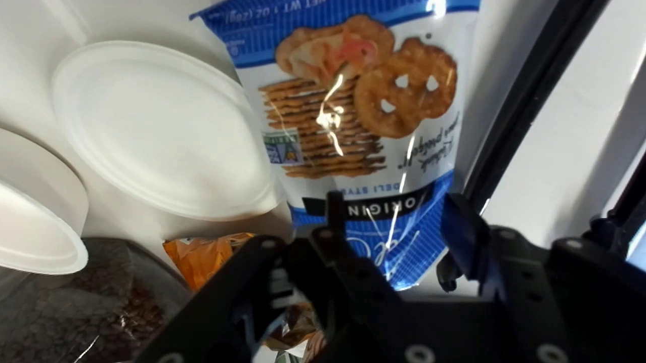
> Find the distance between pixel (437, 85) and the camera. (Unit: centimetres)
14.4cm
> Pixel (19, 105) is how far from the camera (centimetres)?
25.2cm
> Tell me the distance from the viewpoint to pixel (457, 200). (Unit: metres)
0.155m
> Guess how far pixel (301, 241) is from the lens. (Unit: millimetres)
129mm
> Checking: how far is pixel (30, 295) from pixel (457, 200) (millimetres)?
373mm
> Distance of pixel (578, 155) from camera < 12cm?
no
